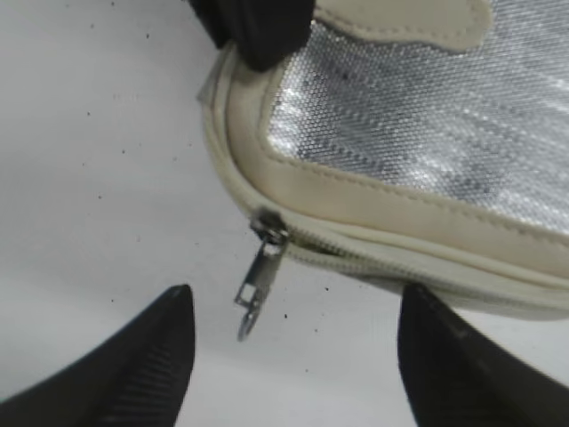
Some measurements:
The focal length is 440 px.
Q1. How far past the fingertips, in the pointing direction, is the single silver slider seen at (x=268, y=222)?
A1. 0.2 in

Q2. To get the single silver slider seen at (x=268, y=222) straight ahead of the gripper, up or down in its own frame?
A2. up

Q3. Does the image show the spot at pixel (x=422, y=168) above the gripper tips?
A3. yes

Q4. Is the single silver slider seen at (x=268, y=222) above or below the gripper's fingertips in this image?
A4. above

